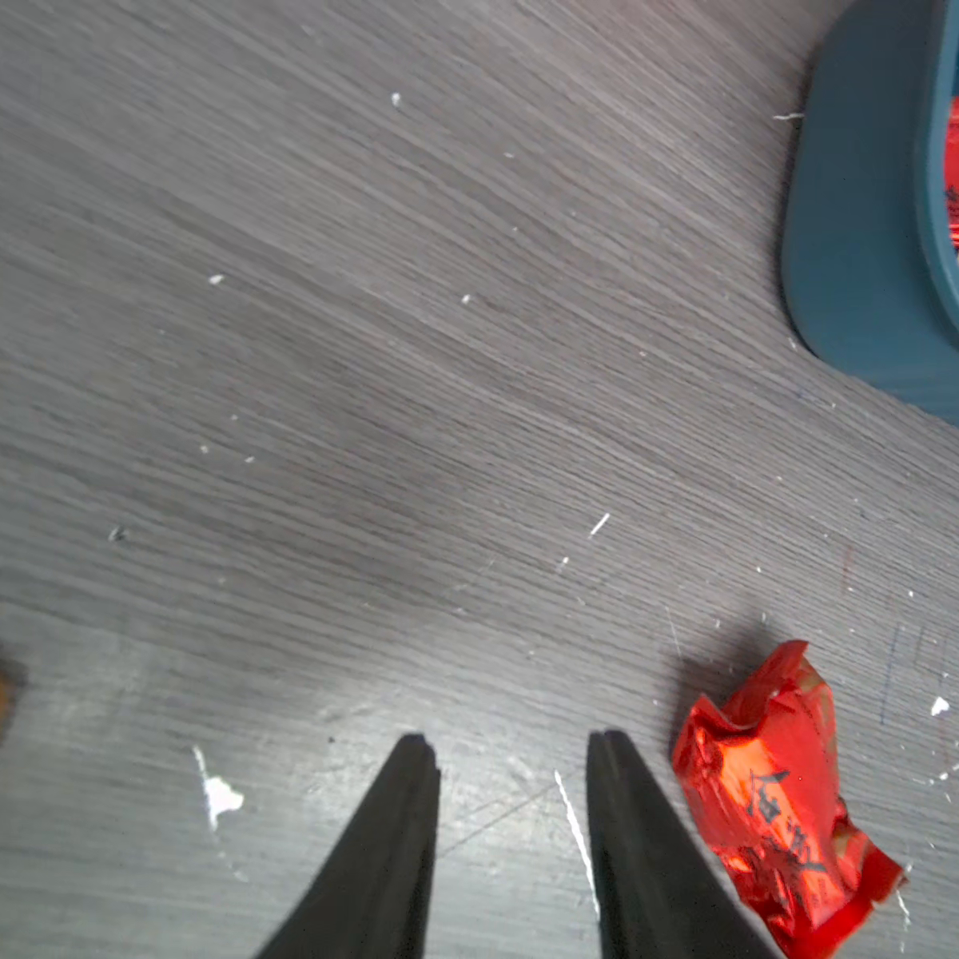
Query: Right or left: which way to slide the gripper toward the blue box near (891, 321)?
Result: Right.
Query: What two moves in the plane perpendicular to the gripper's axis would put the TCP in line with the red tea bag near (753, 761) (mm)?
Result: Right by 78 mm, down by 63 mm.
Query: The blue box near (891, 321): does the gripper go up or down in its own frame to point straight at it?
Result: Up.
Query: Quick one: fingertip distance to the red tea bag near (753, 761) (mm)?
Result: 111 mm.
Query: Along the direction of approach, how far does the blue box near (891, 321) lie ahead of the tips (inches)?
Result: 4.2 in.
